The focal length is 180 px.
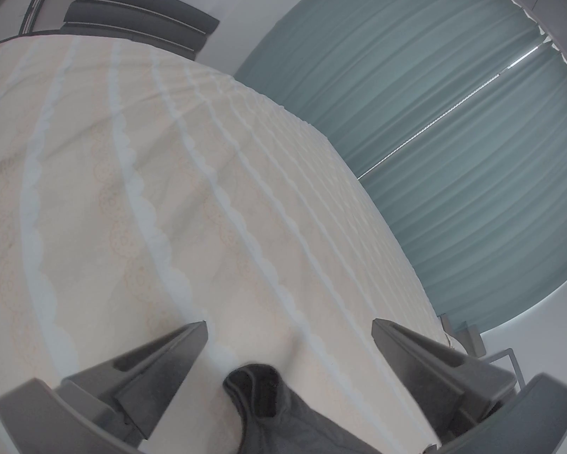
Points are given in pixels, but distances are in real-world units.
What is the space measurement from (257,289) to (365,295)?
0.211 m

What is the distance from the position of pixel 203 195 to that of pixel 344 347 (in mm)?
213

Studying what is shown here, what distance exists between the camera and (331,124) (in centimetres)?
125.2

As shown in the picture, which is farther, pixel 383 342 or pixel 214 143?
pixel 214 143

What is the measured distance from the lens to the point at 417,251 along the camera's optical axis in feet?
3.698

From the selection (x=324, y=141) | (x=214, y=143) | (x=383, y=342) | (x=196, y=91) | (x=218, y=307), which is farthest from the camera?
(x=324, y=141)

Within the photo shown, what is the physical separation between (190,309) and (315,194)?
29.6 cm

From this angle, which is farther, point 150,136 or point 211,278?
point 150,136

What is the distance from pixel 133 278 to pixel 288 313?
12.2cm

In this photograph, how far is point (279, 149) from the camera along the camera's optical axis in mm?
351

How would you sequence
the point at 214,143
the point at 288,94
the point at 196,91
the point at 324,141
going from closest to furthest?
the point at 214,143, the point at 196,91, the point at 324,141, the point at 288,94

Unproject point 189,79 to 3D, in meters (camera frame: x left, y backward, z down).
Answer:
(0.172, -0.258, -0.271)

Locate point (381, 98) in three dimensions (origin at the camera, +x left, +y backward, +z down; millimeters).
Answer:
(-674, -1017, -896)

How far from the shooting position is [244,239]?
163 mm

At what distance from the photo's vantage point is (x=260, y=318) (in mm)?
130

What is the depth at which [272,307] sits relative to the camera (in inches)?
5.60

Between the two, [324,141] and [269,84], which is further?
[269,84]

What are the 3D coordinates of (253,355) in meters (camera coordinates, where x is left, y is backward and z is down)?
(0.021, -0.108, 0.088)

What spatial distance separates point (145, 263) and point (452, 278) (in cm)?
165.8

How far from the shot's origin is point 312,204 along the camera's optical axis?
311mm

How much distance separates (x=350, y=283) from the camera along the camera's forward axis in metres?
0.257

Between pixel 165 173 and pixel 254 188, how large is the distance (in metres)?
0.104

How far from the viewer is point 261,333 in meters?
0.123
